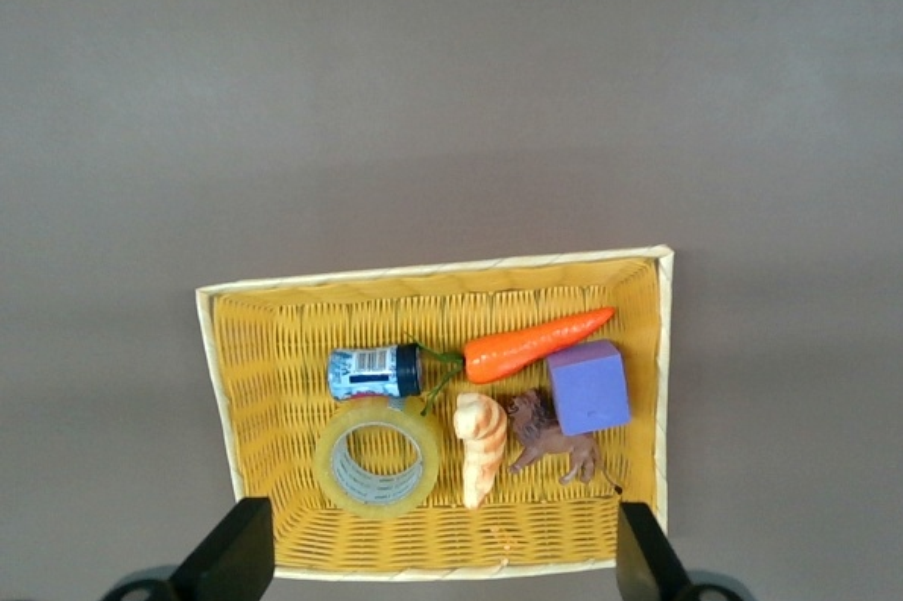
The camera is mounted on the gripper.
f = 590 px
Prompt: Approaching the purple cube at pixel (585, 371) to sweep it over to the tape roll: come at it from the left or right, in camera terms?
Response: Right.

Prompt: In the camera image, is it false that the tape roll isn't on the purple cube at pixel (585, 371)'s right?
Response: No.

Prompt: Reading the photo row by row from the bottom, which of the tape roll or the purple cube at pixel (585, 371) would you reach first?
Response: The tape roll.

Prompt: Would a small pan to the left move the yellow basket at pixel (270, 330) closer to the edge of the picture?
Response: No.

